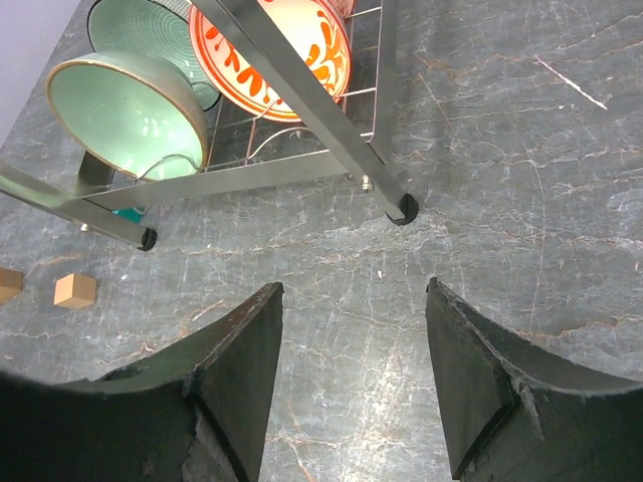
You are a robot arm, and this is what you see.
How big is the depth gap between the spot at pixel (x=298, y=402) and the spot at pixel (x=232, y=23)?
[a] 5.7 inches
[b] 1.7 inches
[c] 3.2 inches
[a] 5.7 inches
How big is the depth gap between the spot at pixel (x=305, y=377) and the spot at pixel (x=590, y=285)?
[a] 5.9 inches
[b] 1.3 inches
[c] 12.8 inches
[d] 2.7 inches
[d] 2.7 inches
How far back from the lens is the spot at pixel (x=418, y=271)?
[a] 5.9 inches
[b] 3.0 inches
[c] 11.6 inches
[c] 11.6 inches
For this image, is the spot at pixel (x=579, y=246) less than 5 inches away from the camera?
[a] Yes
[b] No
[b] No
